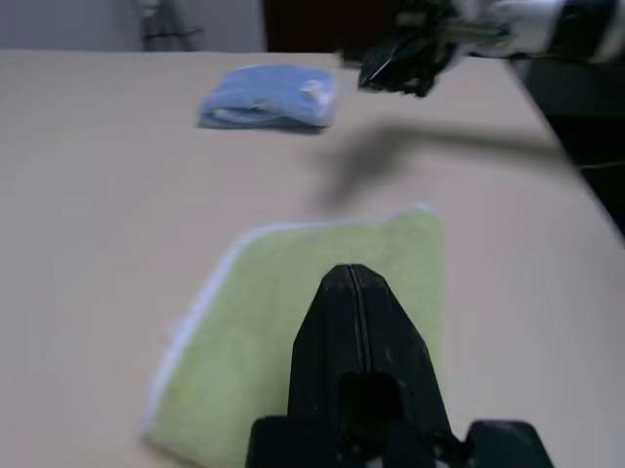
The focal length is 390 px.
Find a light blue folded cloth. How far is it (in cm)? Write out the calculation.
Position in the image: (269, 96)
Edges: (208, 95), (335, 99)
Size in pixels = √((335 − 208)² + (99 − 95)²) = 127 px
True size ≈ 12.5 cm
Depth = focal length × true size ÷ size in pixels = 390 × 12.5 ÷ 127 = 38.4 cm
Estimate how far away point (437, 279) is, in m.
0.241
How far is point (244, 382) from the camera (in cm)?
18.5
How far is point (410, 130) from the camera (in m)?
0.389
